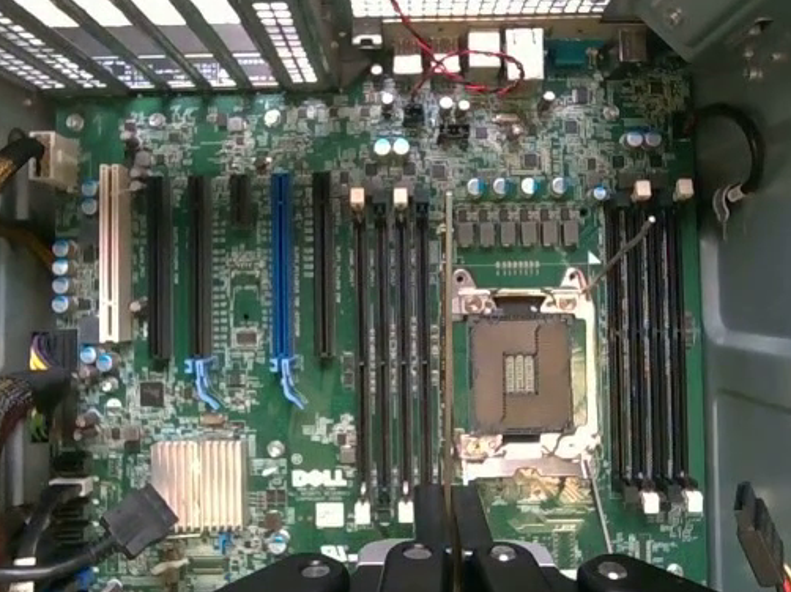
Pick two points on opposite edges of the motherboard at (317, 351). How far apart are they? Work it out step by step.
True size ≈ 30.6 cm
Endpoints: (78, 367), (698, 328)
Size in the image = √((698 - 78)² + (367 - 328)²) = 621 px
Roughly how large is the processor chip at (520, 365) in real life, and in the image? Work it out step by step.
True size ≈ 5.7 cm
Endpoints: (520, 318), (522, 432)
Size in the image = √((522 - 520)² + (432 - 318)²) = 114 px
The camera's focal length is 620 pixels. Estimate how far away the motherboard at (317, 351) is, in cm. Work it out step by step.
Depth = focal length · true size / size in the image = 620 · 30.6 / 621 = 30.6 cm
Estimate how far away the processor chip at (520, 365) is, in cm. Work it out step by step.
Depth = focal length · true size / size in the image = 620 · 5.7 / 114 = 31.0 cm
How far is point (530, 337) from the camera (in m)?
0.309
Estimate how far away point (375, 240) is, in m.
0.310
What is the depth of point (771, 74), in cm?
24.8
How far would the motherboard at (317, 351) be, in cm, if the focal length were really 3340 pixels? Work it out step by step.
Depth = focal length · true size / size in the image = 3340 · 30.6 / 621 = 164.6 cm
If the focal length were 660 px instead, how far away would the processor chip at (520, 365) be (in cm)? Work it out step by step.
Depth = focal length · true size / size in the image = 660 · 5.7 / 114 = 33.0 cm
